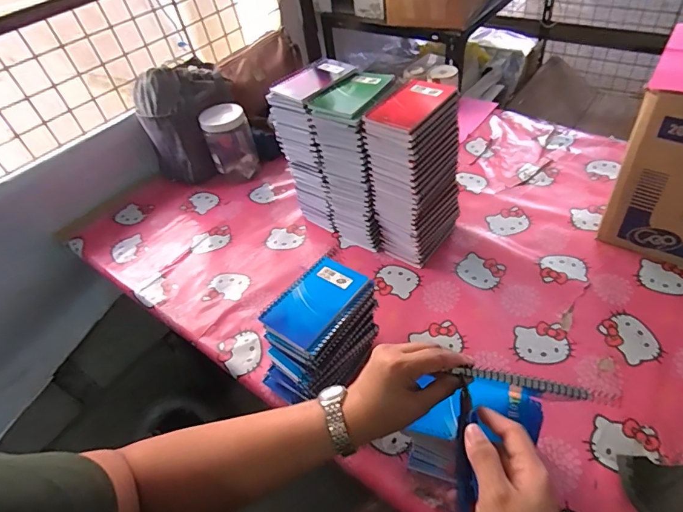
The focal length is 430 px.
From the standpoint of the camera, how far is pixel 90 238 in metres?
0.975

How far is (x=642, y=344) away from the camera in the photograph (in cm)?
59.9

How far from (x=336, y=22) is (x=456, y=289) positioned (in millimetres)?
932

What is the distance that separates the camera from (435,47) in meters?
1.467

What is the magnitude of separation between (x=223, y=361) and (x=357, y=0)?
1.030m

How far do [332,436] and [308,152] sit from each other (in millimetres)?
508

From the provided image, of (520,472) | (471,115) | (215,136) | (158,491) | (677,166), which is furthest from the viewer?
(471,115)

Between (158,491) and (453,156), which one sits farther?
(453,156)

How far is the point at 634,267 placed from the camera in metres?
0.693

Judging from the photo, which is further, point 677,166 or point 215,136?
point 215,136

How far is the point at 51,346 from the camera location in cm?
101.1

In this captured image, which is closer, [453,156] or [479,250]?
[453,156]

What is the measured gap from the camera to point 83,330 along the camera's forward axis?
1.074 m

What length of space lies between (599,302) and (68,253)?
1.068 metres

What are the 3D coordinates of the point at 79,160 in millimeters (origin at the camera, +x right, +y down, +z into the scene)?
(-551, -204, 961)

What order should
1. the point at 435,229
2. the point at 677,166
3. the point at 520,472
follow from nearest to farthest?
1. the point at 520,472
2. the point at 677,166
3. the point at 435,229

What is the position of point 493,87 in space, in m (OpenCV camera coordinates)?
(0.461, -0.508, 1.262)

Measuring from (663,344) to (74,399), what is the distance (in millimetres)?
1267

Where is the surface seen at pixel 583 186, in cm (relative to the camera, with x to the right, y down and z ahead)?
(49.7, -14.2, 84.5)

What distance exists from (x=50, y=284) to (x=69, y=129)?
0.332 m

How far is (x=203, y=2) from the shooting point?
3.535 ft

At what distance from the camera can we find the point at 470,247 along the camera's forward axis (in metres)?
0.781

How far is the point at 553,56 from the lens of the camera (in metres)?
1.687
